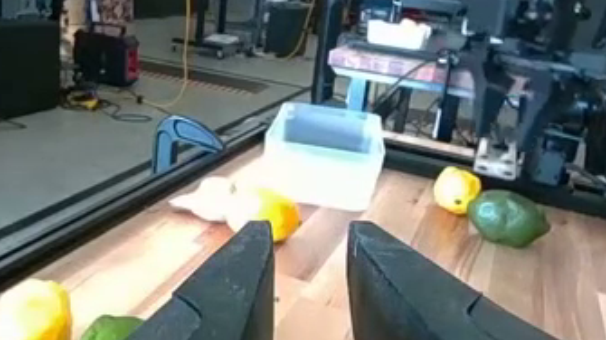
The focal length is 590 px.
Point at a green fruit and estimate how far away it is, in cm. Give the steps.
Pixel: (509, 223)
Opposite edges: (470, 210), (549, 227)
Apparent size = √((549 − 470)² + (227 − 210)²) = 81 px
Real size ≈ 7.4 cm
Distance from the camera = focal length × real size ÷ apparent size = 590 × 7.4 ÷ 81 = 53.9 cm
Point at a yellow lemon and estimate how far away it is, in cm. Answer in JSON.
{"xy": [458, 183], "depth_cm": 63.1}
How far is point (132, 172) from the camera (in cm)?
299.5
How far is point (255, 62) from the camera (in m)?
5.714
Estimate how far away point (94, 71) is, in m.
4.516
